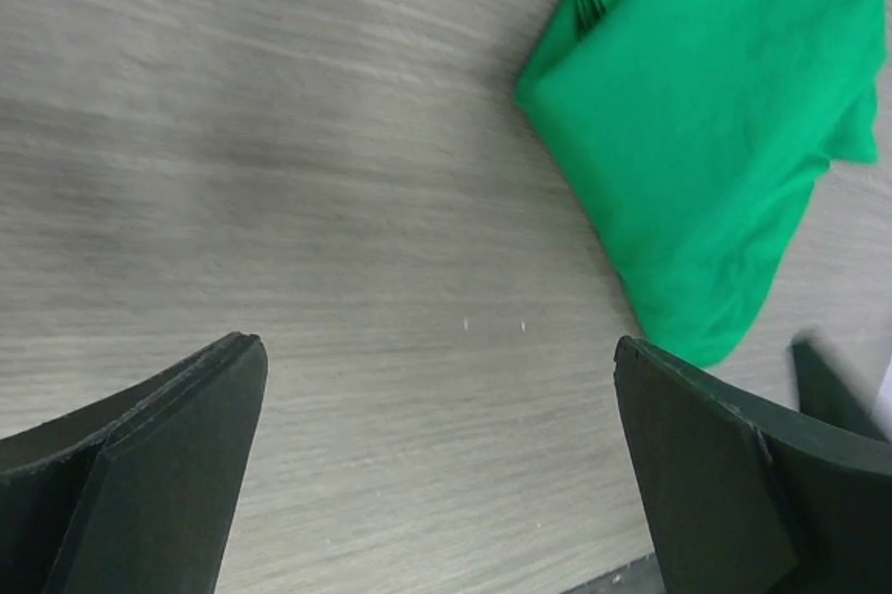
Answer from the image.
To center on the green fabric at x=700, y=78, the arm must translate right.
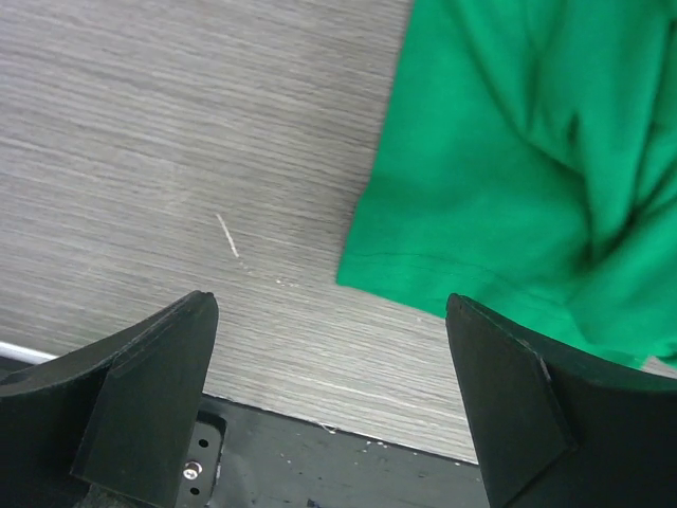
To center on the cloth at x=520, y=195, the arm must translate right.
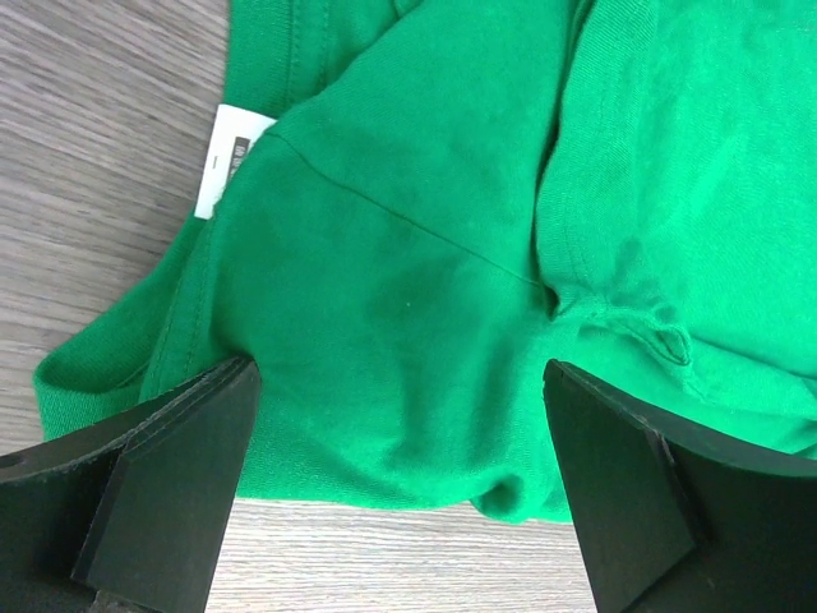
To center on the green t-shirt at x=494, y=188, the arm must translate right.
